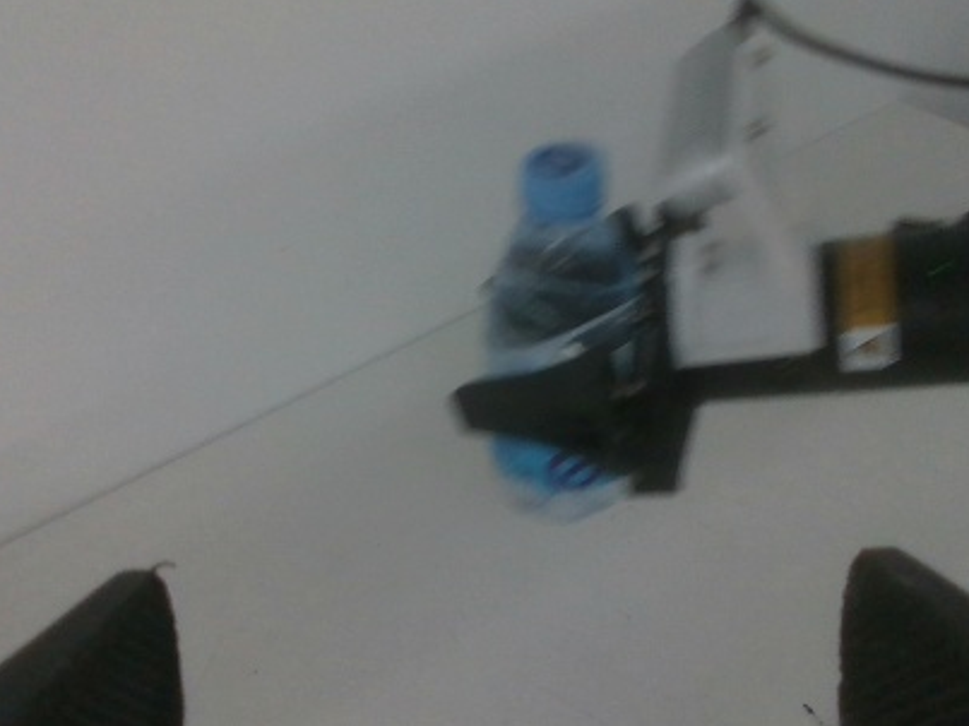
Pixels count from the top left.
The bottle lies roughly 299 mm from the fingertips.
